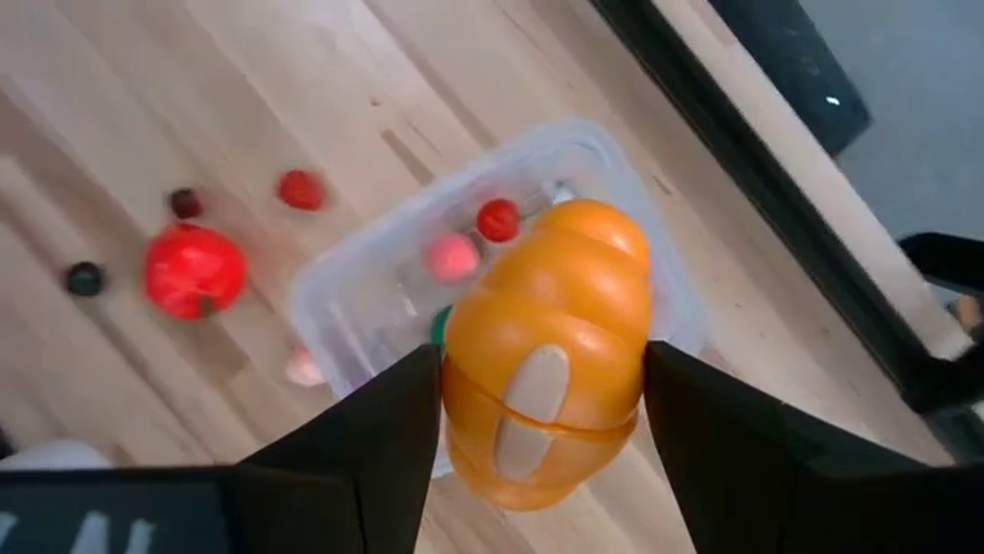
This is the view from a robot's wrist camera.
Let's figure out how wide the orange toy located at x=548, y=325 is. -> 3.8 cm
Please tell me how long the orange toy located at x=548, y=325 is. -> I'd say 6.5 cm.
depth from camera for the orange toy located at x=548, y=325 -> Approximately 8.9 cm.
